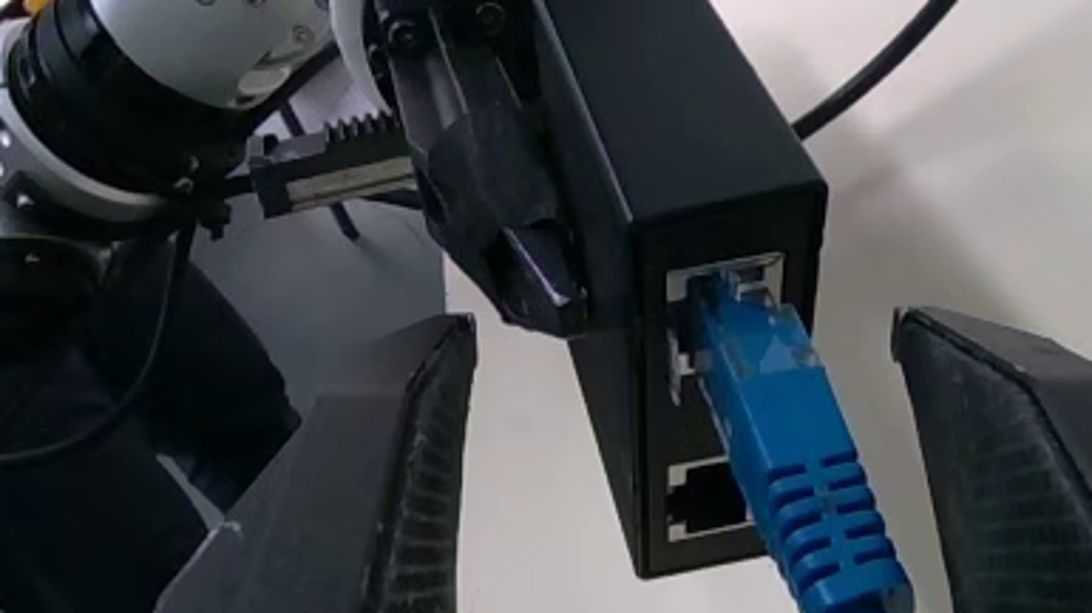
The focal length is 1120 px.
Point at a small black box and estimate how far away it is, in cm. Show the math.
Position in the image: (684, 168)
Edges: (588, 278), (819, 250)
Span in pixels = sqrt((819 - 588)**2 + (278 - 250)**2) = 233 px
Real span ~ 2.7 cm
Depth = focal length * real span / span in pixels = 1120 * 2.7 / 233 = 13.0 cm
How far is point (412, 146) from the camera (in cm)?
15.7
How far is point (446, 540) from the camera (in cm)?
9.8
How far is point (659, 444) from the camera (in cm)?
13.4
